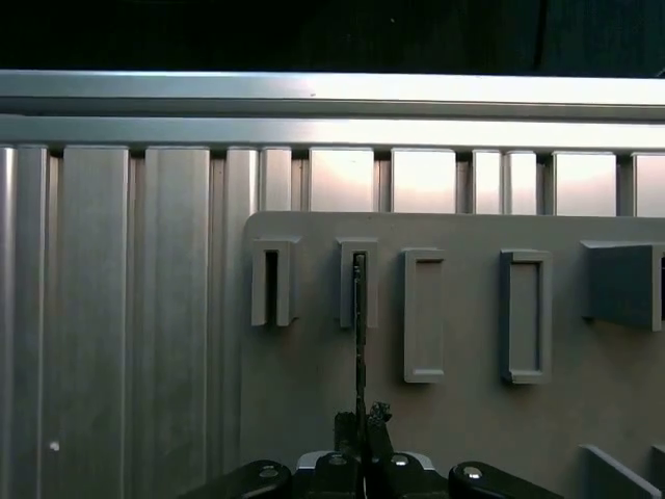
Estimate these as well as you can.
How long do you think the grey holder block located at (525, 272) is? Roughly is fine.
0.06 m
